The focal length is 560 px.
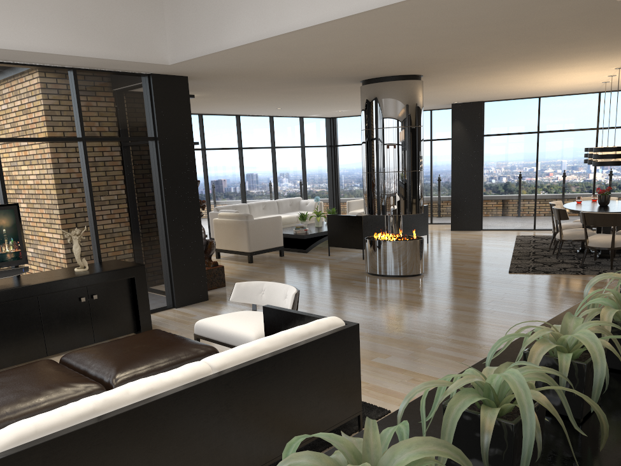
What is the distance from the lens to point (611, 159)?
315 inches

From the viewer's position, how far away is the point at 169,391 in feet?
7.85

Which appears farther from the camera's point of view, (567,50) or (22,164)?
(567,50)

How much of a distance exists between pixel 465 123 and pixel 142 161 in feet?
25.9

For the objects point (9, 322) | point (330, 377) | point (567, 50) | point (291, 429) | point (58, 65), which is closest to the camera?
point (291, 429)

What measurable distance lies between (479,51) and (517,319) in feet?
9.42

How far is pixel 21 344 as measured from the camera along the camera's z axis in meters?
5.03

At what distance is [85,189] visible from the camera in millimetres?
6129

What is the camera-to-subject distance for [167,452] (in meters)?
2.36

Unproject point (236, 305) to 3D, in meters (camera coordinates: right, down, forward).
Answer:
(-0.91, 0.89, 6.91)

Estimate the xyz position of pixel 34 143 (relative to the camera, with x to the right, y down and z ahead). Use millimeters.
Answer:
(-2753, -881, 5753)

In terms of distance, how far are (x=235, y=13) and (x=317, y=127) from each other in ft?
30.2

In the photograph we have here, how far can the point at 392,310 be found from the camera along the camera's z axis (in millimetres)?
6314

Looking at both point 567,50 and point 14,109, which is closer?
point 14,109

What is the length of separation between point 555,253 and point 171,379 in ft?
26.9

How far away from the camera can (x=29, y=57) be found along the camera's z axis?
5353 mm

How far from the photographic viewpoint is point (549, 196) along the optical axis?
11933 mm

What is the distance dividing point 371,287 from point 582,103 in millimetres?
6940

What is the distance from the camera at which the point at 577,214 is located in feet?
38.6

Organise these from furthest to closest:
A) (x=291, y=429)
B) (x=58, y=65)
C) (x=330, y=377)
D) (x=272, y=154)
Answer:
1. (x=272, y=154)
2. (x=58, y=65)
3. (x=330, y=377)
4. (x=291, y=429)

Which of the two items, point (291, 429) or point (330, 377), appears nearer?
point (291, 429)

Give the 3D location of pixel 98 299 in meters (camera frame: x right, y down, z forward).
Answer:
(-2.10, 0.66, 5.53)

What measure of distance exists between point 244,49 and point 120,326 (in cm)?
299
